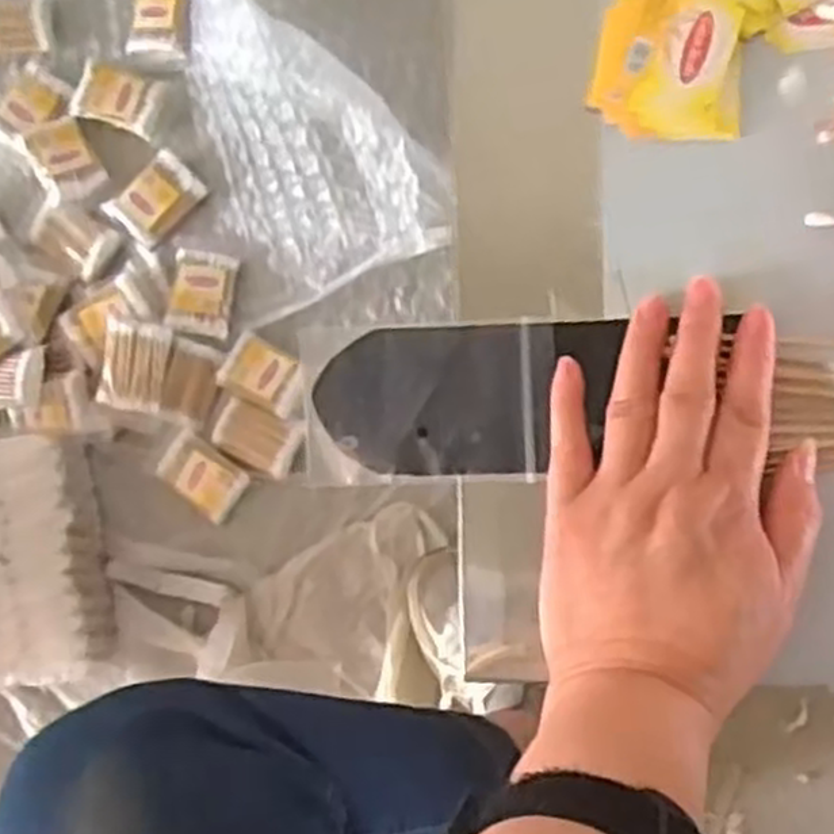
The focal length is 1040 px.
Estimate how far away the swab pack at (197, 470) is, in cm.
89.6
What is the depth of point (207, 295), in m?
0.895
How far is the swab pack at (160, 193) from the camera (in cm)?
92.3
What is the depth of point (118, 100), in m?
0.915
